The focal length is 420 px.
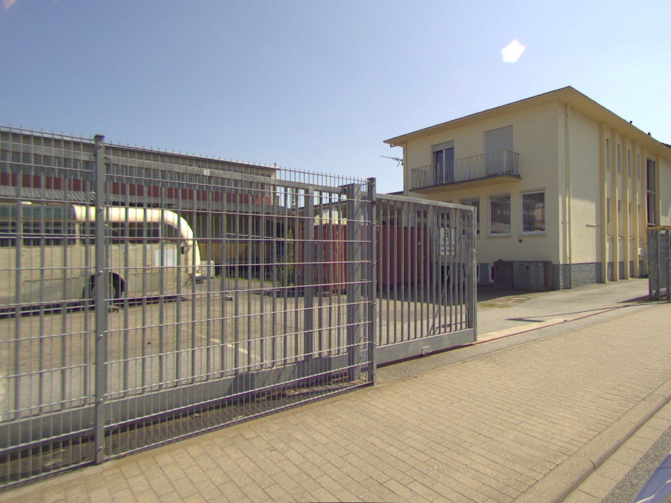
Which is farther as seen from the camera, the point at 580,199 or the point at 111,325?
the point at 580,199

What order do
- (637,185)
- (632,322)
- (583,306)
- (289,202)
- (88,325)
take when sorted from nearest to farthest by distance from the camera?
(289,202)
(632,322)
(88,325)
(583,306)
(637,185)

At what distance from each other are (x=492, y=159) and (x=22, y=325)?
56.2ft

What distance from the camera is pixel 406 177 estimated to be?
2164cm

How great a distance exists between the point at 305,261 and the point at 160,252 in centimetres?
1027

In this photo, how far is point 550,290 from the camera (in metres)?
15.3

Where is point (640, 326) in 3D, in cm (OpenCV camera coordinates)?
(570, 135, 761)

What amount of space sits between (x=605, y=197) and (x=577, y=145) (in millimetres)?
3400

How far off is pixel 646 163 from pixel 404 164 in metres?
13.5

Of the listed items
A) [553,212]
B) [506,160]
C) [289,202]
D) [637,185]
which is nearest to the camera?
[289,202]

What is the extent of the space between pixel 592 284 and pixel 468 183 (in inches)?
259

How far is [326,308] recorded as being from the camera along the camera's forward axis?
11547 millimetres

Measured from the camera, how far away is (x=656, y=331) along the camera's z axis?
282 inches

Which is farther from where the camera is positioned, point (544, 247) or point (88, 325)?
point (544, 247)

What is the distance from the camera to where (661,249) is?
12.2m

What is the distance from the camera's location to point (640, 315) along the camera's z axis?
887 centimetres

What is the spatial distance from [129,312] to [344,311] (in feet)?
18.5

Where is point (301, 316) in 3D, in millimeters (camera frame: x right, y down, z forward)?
(-774, 1430, 9584)

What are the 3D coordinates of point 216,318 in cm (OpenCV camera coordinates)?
(-259, 140, 918)

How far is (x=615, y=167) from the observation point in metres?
19.4

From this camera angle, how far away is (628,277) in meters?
20.3

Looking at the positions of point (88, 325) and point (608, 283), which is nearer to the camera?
point (88, 325)

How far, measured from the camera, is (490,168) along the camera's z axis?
18062 millimetres
